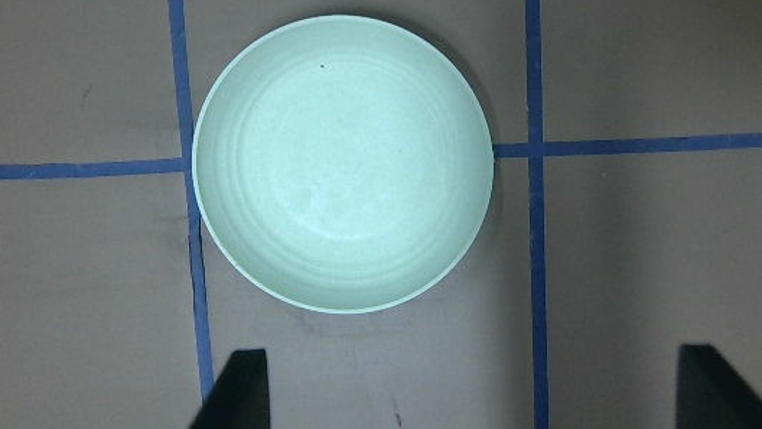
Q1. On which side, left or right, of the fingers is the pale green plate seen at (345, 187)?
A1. left

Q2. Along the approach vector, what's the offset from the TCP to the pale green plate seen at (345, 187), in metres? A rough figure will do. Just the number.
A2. 0.31

